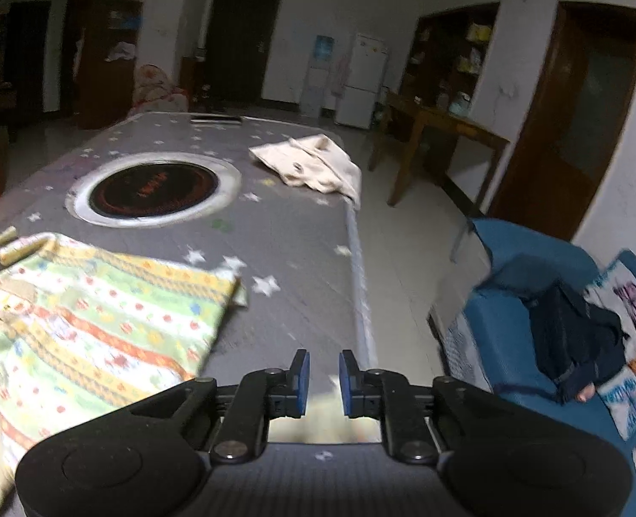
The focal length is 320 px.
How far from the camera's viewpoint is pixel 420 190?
104.84 inches

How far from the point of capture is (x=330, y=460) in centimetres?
5.1

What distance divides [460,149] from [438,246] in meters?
1.274

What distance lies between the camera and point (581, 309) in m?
0.739

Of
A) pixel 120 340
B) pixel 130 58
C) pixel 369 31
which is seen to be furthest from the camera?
pixel 369 31

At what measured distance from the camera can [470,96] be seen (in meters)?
2.384

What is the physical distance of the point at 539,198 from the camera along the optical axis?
1.731 meters

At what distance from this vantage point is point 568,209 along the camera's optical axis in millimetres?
1428

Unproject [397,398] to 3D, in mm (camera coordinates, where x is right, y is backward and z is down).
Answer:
(21, -78, 38)

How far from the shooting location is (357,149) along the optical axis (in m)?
3.271

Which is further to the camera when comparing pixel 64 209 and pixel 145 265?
pixel 64 209

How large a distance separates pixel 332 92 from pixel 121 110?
2898 millimetres

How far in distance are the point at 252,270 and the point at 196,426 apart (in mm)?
289

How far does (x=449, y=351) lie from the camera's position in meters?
1.047

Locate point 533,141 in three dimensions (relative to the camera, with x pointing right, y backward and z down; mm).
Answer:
(1482, -1718, -842)

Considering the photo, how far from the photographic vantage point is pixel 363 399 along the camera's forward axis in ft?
0.292

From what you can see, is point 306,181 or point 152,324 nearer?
point 152,324

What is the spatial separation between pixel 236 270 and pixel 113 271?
0.465 ft

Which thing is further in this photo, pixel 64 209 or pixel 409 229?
pixel 409 229

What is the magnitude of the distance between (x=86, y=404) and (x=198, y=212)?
0.311 meters

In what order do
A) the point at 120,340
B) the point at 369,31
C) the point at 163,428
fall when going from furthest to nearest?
the point at 369,31 > the point at 120,340 > the point at 163,428

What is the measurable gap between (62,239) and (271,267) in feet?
0.937

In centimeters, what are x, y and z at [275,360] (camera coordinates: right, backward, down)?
(-3.7, -25.9, 8.7)
